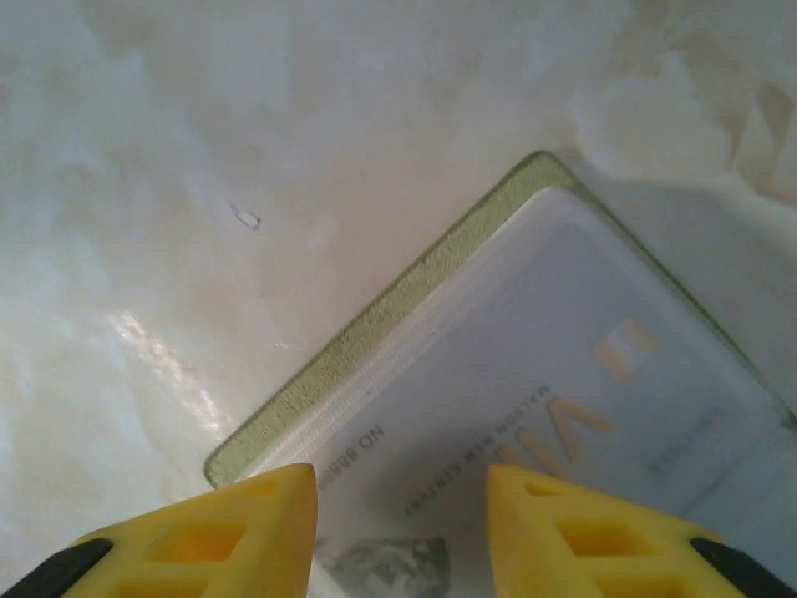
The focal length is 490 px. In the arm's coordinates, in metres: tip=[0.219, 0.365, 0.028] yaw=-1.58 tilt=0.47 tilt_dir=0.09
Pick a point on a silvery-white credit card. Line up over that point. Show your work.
Silvery-white credit card: pixel (561, 374)
Where the gripper would land: (403, 475)
Gap right in the picture ≈ 0.033 m
Gap up in the picture ≈ 0.021 m
Picture right, in the arm's axes = (cos(yaw), sin(yaw)) = (cos(-1.58), sin(-1.58)) = (-0.009, -1.000)
Picture up, in the arm's axes = (-sin(yaw), cos(yaw)) = (1.000, -0.009)
Move = gap right * picture right + gap up * picture up = 0.033 * (-0.009, -1.000) + 0.021 * (1.000, -0.009) = (0.021, -0.033) m
Goal = tip + move = (0.219, 0.365) + (0.021, -0.033) = (0.240, 0.332) m
Length of the move = sqrt(0.021^2 + (-0.033)^2) = 0.039 m
Lined up before moving (within 0.02 m)? 0.039 >= 0.02, so no
